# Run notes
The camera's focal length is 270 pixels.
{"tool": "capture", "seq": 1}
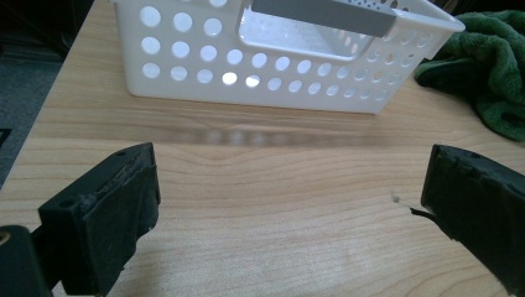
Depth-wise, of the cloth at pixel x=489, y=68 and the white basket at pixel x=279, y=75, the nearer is the white basket.
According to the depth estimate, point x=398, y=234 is 15 cm from the camera.
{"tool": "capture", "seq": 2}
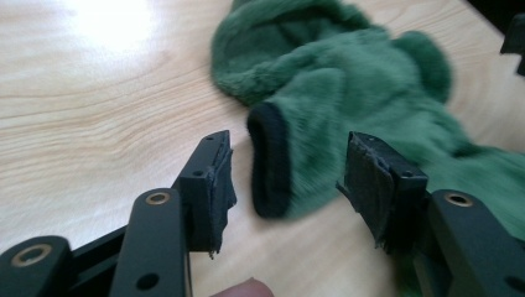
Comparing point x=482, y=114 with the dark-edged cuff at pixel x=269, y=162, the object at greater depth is point x=482, y=114.
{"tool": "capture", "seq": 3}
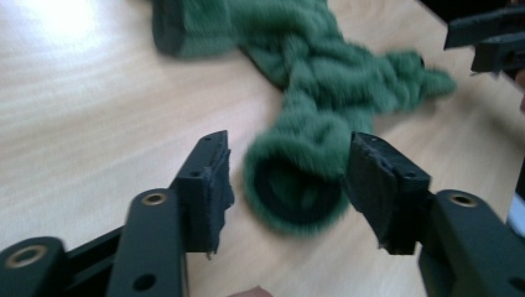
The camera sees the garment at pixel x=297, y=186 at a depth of 14 cm.
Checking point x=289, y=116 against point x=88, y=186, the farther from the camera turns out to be point x=289, y=116.
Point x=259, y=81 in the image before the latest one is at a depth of 15 cm.
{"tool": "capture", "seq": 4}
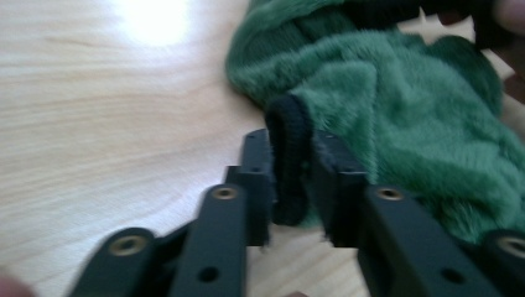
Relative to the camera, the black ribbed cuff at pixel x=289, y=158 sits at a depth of 9 cm.
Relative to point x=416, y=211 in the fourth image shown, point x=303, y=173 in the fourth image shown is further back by 3 cm.
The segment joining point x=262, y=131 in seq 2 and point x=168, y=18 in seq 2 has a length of 11 cm.
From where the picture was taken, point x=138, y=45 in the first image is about 14 cm away.
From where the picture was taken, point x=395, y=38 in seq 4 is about 15 cm away.
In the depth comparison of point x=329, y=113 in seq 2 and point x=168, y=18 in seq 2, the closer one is point x=329, y=113 in seq 2.
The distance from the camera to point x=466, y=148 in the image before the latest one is 25 cm.
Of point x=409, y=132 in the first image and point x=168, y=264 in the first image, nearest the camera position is point x=168, y=264 in the first image.
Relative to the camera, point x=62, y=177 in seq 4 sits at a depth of 10 cm.
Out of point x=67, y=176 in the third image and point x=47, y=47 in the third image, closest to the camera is point x=67, y=176 in the third image.
